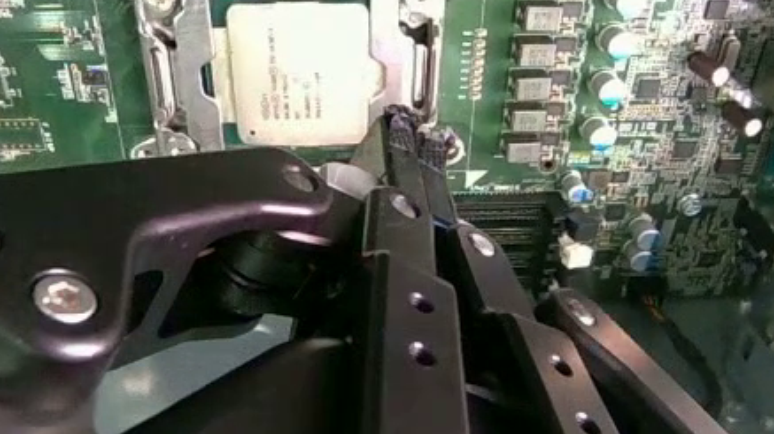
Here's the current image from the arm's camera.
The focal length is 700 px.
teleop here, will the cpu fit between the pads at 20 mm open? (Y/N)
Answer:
N.
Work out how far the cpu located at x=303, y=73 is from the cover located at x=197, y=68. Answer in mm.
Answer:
30 mm.
